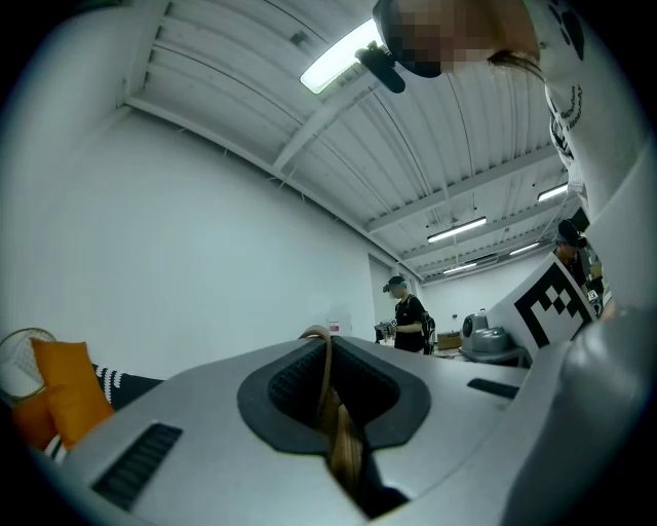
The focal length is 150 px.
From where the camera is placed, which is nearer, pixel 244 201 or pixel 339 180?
pixel 244 201

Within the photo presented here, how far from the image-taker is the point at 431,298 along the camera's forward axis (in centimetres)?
527.2

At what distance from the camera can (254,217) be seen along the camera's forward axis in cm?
149.3

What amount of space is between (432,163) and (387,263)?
2.665 m

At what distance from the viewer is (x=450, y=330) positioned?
4553mm

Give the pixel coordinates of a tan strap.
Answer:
(334, 417)

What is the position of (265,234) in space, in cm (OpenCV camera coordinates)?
(-66.6, -29.4, 155.0)

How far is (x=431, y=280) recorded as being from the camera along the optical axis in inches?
199.22

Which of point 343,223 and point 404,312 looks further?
point 343,223

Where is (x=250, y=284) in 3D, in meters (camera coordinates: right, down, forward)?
(-0.706, 0.194, 1.317)

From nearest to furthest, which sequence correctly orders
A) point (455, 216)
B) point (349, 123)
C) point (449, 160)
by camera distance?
point (349, 123)
point (449, 160)
point (455, 216)

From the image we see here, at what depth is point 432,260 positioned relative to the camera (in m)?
4.592

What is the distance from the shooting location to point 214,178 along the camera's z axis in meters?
1.230

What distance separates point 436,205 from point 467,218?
132.8 cm

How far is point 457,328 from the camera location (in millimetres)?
4431

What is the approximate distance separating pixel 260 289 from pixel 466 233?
4.433 meters

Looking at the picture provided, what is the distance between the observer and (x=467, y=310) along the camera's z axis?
14.271 feet

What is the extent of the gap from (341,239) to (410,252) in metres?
2.610
